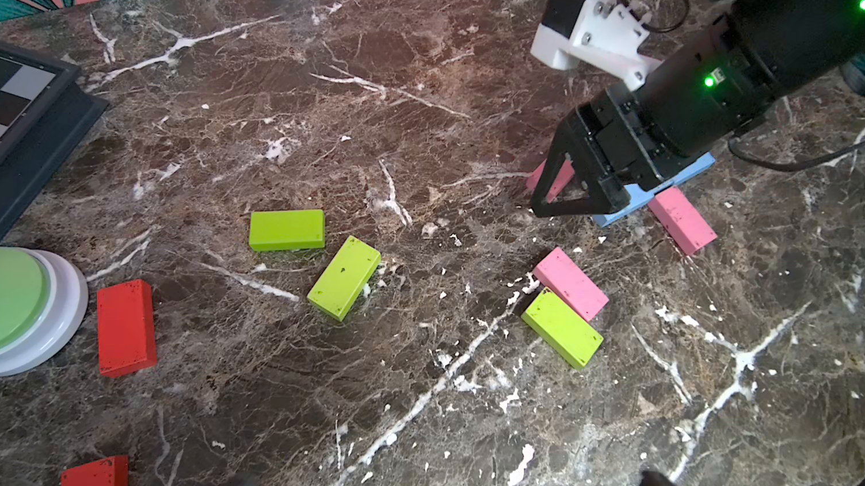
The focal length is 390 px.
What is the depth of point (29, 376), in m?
0.272
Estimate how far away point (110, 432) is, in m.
0.265
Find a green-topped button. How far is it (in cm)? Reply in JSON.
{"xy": [0, 294], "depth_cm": 25.8}
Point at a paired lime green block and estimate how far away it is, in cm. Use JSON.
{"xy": [288, 230], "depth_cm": 32.0}
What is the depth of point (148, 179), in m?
0.339
